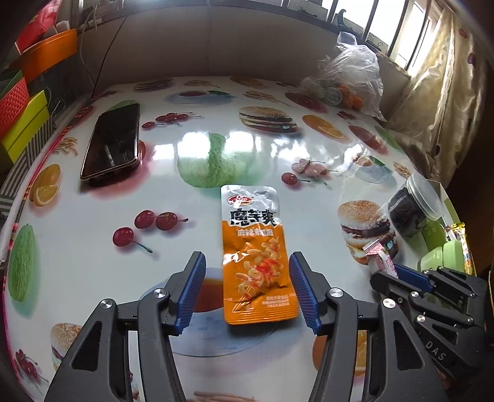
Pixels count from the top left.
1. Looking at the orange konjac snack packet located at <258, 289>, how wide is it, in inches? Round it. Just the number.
2
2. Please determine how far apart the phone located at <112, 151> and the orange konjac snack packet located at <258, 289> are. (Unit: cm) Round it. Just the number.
21
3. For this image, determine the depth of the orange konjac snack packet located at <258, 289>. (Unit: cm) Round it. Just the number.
12
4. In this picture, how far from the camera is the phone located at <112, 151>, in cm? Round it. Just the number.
17
